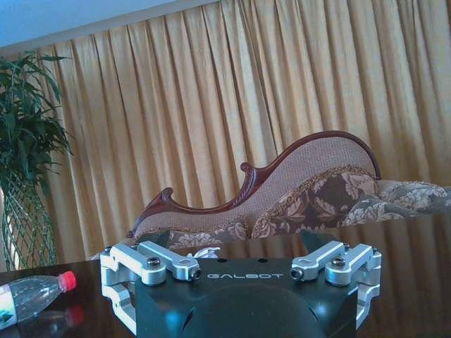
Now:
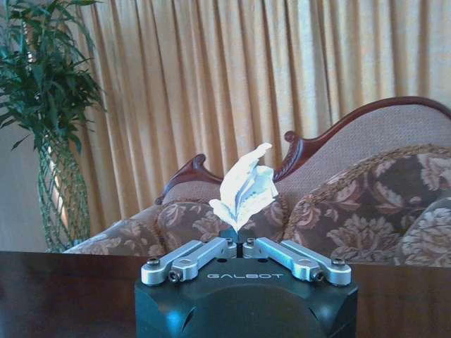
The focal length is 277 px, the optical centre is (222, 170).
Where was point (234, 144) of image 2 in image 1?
[195, 178]
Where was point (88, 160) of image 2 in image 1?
[49, 204]
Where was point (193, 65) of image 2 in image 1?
[154, 110]
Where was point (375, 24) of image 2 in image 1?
[302, 76]
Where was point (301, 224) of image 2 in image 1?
[262, 237]
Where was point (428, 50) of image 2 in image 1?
[342, 95]
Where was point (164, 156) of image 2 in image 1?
[129, 194]
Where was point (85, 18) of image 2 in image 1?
[48, 70]
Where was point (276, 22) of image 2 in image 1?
[225, 74]
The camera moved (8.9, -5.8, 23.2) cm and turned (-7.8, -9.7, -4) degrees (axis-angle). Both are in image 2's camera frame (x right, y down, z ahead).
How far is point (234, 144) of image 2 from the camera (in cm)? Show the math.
Same point in image 1: (195, 178)
Lens distortion: small
Without the rotation = (195, 178) rotated by (7.8, 9.7, 4) degrees = (243, 140)
Disparity in x = 243 - 234 = 9 px, too small to triangulate
Depth ~ 219.8 cm
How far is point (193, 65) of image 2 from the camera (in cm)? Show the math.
Same point in image 1: (154, 110)
Lens distortion: small
Without the rotation = (154, 110) rotated by (7.8, 9.7, 4) degrees = (206, 68)
Disparity in x = 206 - 193 = 13 px
Pixels from centre = 206 - 222 = -16 px
Depth = (focal length * move right - pixels from centre * move ahead) / disparity = (277 * 8.9 - (-16) * 23.2) / 13 = (2465.3 - (-371.2)) / 13 = 2836.5 / 13 = 218.2 cm
